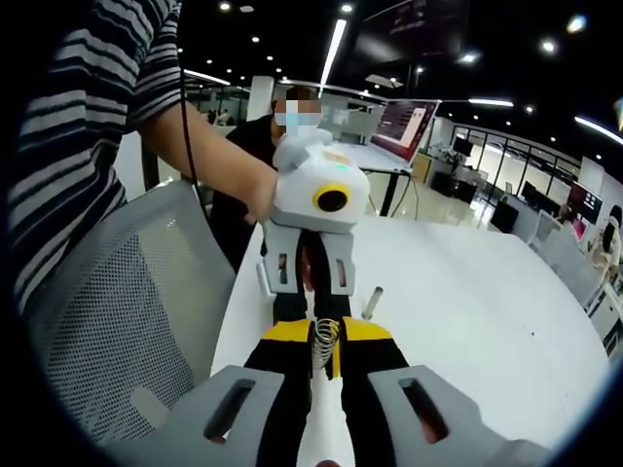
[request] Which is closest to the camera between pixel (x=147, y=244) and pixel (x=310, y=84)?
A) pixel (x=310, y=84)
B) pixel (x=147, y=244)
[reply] B
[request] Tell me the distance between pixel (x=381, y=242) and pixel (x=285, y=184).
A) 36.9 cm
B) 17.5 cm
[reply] A
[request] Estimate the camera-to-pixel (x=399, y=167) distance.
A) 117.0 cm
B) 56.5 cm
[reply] B
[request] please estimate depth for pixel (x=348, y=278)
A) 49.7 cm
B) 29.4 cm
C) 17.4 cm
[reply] C
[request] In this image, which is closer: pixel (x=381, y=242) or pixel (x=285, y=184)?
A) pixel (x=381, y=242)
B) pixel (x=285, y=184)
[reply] B
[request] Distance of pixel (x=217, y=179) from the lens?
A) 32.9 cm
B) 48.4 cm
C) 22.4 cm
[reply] C
